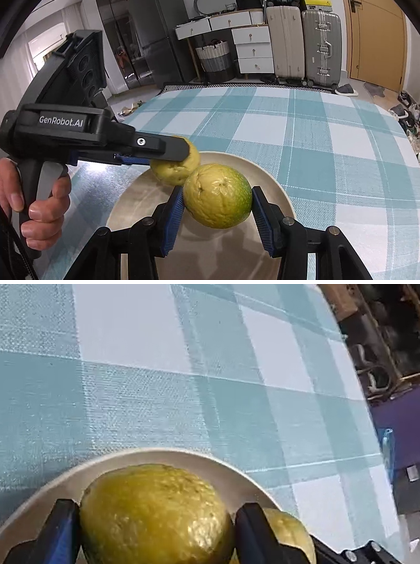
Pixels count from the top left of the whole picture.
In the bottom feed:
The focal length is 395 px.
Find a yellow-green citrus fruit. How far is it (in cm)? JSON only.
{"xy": [155, 536], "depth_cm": 10.5}
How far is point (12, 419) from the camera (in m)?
0.177
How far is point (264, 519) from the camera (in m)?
0.105
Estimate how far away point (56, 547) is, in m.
0.093
